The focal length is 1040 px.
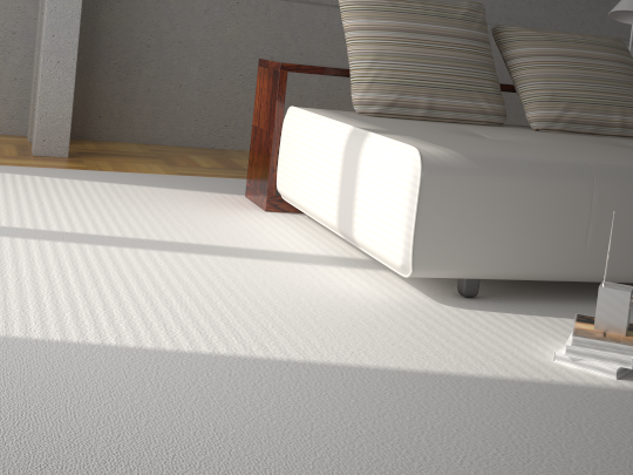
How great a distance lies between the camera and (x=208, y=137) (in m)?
7.26

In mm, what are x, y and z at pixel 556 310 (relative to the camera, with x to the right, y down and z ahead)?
(833, 249, 3656)

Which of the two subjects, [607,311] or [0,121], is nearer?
[607,311]

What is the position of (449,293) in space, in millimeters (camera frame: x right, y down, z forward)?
(472, 196, 3729)

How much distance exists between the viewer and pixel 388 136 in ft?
12.4

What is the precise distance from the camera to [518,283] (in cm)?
402

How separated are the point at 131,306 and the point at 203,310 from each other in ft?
0.70

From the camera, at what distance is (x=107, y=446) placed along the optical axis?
215cm

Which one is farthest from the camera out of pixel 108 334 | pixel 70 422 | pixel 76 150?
pixel 76 150

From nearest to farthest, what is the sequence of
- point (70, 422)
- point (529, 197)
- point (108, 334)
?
point (70, 422) < point (108, 334) < point (529, 197)

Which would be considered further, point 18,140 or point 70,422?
point 18,140

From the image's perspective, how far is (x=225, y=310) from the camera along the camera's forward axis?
3213 millimetres

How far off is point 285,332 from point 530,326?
854 millimetres

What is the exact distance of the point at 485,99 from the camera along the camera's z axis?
4868 mm

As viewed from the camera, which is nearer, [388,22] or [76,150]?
[388,22]

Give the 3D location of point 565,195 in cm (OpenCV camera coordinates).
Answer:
(87, -15, 362)

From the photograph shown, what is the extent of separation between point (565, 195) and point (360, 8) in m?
1.69

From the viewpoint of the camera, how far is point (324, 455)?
2214mm

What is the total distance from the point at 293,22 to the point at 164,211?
2.97m

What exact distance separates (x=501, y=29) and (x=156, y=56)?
2737 millimetres

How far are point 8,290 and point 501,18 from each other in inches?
215

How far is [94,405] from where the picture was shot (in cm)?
235

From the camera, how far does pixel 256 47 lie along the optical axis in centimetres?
722
